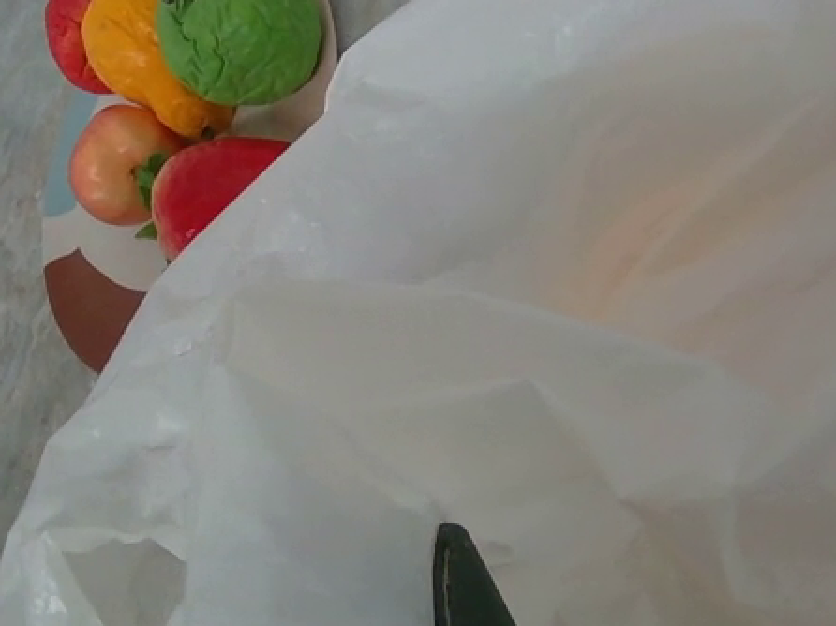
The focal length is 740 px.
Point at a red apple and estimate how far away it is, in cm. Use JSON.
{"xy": [119, 162], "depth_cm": 34.8}
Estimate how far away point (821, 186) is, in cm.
19.5
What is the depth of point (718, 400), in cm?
18.9
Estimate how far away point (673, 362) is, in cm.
19.6
